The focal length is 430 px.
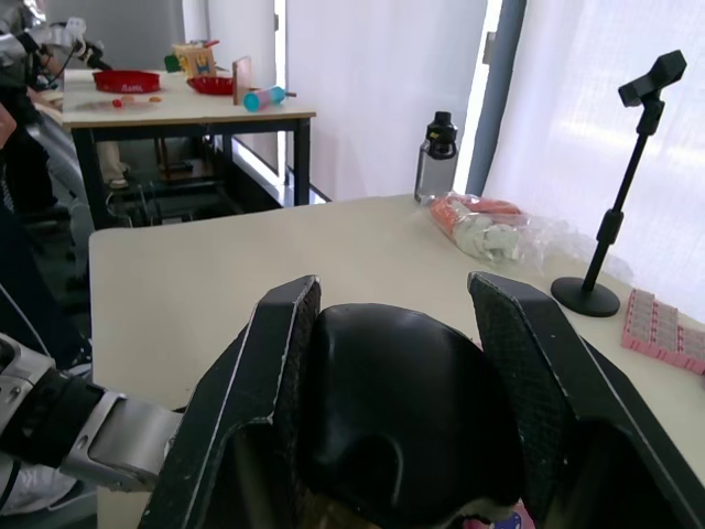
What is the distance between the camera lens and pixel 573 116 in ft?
2.837

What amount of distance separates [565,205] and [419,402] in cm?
94.9

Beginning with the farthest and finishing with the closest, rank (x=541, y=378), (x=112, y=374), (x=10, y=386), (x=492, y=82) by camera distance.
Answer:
(x=492, y=82), (x=112, y=374), (x=10, y=386), (x=541, y=378)

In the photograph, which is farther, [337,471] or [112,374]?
[112,374]

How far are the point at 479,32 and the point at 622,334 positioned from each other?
2.598 feet

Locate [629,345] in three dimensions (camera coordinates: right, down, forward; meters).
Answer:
(0.366, 0.112, 0.571)

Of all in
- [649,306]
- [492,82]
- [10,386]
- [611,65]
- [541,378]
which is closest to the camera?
[541,378]

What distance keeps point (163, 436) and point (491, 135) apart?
39.09 inches

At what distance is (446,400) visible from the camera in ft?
0.230

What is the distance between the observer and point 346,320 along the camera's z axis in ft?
0.281

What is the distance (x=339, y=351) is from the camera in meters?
0.078

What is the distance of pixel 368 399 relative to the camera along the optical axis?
6.9cm

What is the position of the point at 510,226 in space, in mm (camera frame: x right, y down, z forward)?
(269, -62, 749)

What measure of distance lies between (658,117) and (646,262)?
322mm

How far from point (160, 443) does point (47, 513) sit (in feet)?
3.240

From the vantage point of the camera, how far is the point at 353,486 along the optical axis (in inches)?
2.48

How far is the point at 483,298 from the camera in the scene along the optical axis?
9.1 centimetres

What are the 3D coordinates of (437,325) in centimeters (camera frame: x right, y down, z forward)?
(1.7, 1.3, 8.9)

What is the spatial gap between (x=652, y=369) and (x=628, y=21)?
0.608 meters

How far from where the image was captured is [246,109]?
1.532 metres

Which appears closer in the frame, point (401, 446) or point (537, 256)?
point (401, 446)

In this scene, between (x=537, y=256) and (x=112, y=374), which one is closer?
(x=112, y=374)

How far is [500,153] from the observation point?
3.420ft
